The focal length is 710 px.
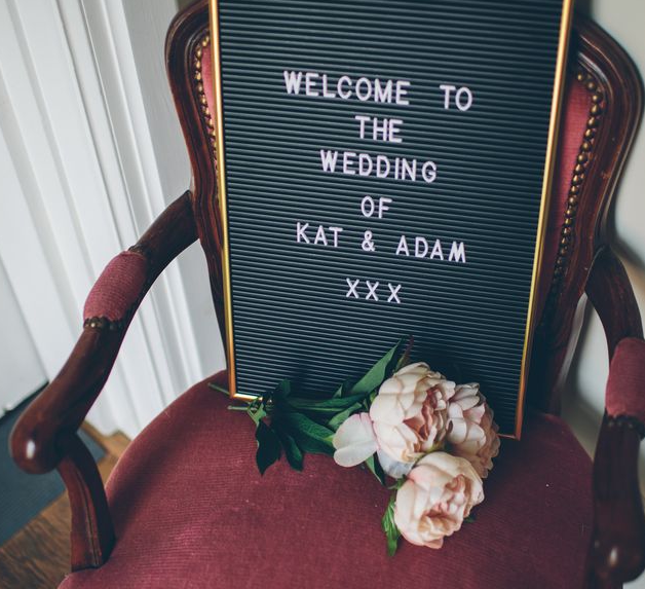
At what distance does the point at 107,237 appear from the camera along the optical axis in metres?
1.10

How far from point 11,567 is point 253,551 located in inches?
30.5

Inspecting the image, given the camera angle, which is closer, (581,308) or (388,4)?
(388,4)

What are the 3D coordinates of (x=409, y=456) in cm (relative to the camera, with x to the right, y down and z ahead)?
(9, 17, 72)

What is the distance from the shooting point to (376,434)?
74 centimetres

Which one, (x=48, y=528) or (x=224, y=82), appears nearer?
(x=224, y=82)

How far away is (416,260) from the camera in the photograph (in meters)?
0.79

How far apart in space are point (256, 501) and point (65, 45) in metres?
0.61

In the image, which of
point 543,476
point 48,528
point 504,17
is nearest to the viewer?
point 504,17

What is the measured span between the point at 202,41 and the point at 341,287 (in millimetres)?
310

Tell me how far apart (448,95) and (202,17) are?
28 centimetres

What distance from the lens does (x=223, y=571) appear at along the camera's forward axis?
0.73 metres

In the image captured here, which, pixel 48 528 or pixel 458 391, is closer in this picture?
pixel 458 391

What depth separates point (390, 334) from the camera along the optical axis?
85 cm

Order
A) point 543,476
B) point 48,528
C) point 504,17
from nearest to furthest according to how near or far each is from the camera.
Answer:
point 504,17 → point 543,476 → point 48,528

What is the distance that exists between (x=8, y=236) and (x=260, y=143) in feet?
2.21

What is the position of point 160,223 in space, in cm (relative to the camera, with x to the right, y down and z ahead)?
(-19, -8, 85)

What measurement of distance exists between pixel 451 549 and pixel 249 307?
14.2 inches

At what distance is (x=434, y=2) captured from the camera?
68 centimetres

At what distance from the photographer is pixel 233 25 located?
732mm

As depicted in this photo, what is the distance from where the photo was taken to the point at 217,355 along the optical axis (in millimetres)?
1276

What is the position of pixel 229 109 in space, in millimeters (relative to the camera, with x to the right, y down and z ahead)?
(-100, -199, 770)

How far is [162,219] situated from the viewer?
2.82ft
